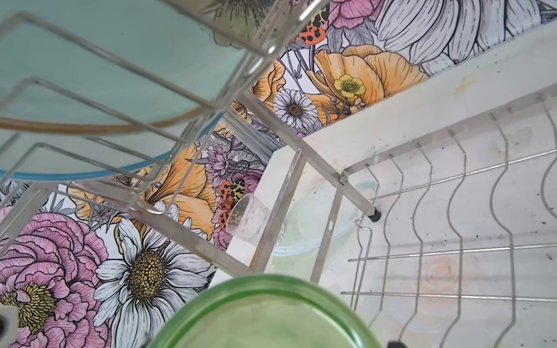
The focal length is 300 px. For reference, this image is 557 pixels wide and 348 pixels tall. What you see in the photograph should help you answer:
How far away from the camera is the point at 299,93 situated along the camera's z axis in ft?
2.33

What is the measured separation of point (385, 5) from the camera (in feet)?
1.57

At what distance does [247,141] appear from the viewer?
89.6 centimetres

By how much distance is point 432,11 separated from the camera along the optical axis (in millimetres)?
459

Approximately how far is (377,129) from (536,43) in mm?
222

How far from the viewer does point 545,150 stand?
0.961ft

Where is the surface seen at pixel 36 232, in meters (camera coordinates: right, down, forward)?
(-0.494, 0.113, 0.588)

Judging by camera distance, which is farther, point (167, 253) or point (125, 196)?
point (167, 253)

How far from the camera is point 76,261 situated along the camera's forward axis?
2.020 feet

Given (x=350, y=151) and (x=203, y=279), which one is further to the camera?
(x=203, y=279)

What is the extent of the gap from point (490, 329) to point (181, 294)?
65.7 cm

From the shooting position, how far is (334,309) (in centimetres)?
7.0

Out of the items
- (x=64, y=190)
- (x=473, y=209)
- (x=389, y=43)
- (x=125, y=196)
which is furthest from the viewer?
(x=64, y=190)

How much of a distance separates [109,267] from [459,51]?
30.79 inches

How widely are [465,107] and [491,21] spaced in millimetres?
134

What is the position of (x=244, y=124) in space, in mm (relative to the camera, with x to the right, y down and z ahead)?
(-102, -133, 879)

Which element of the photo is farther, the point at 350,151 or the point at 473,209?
the point at 350,151

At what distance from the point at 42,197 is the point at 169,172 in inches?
22.88

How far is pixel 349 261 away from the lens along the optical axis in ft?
1.32

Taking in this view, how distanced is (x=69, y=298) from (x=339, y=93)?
700 mm

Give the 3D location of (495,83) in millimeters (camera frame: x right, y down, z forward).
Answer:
(277, -107, 392)

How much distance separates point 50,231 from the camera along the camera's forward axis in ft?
1.97

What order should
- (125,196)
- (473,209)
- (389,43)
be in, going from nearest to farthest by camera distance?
(125,196) < (473,209) < (389,43)
